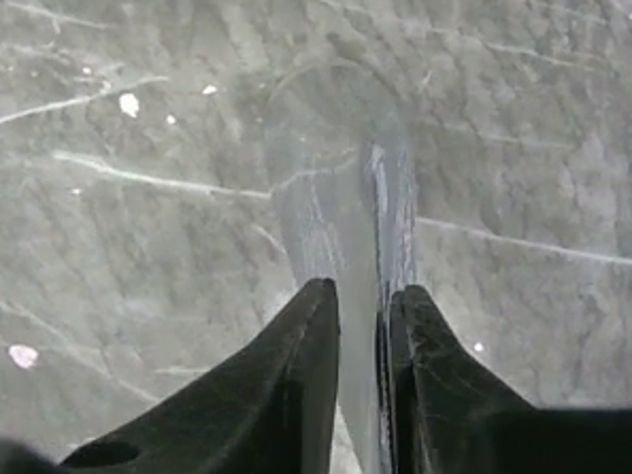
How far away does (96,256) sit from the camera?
0.325m

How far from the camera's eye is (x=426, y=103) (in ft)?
1.042

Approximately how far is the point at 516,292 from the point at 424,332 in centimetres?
24.4

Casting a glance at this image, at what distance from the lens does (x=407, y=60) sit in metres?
0.312

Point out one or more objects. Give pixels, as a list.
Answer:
- clear plastic container [339, 149]

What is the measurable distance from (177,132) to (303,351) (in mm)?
217

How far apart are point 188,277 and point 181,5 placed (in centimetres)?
10.3

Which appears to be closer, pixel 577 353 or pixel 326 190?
pixel 326 190

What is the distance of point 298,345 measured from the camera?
0.357 ft

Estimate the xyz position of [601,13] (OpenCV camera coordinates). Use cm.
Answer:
(11.1, -8.7, 31.2)

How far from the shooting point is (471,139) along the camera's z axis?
32.4 centimetres

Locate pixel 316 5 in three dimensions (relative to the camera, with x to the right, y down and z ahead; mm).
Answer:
(0, -84, 302)

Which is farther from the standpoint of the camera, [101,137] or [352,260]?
[352,260]

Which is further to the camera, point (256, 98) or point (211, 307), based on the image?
point (211, 307)

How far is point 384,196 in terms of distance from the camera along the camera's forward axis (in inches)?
12.90

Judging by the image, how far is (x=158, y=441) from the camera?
7.8 cm

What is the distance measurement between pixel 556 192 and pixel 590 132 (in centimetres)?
2.8

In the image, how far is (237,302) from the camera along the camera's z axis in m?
0.336
